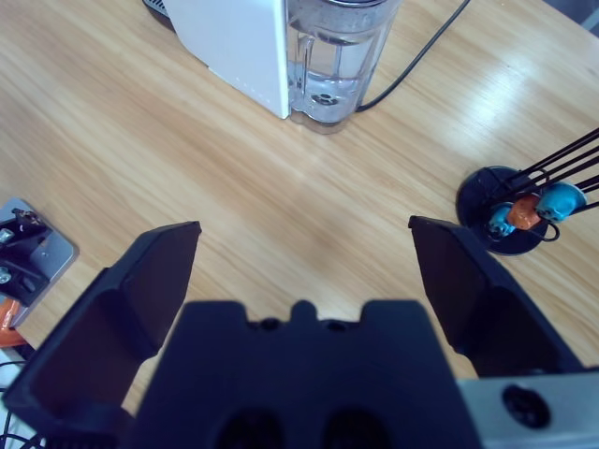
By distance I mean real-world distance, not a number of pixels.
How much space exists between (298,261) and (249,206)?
0.088m

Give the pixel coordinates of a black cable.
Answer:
(420, 55)

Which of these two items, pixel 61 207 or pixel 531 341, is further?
pixel 61 207

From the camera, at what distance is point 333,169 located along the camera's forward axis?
343 millimetres

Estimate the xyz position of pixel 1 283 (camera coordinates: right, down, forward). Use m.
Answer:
(-0.309, 0.047, 0.270)

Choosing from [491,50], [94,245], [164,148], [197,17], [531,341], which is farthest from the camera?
[491,50]

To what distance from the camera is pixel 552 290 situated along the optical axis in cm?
32.2

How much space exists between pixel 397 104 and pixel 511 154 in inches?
6.29

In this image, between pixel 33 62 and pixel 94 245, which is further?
pixel 33 62

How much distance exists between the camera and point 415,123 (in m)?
0.359

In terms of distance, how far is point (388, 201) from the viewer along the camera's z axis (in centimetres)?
33.7

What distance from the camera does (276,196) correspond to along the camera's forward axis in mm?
333

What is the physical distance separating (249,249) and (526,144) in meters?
0.379

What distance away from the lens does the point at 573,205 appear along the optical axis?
22.9cm

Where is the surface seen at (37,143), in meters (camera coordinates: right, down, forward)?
(-0.334, -0.116, 0.335)

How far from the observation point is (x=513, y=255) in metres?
0.328

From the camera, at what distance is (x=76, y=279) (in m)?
0.305

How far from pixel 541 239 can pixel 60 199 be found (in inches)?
22.37
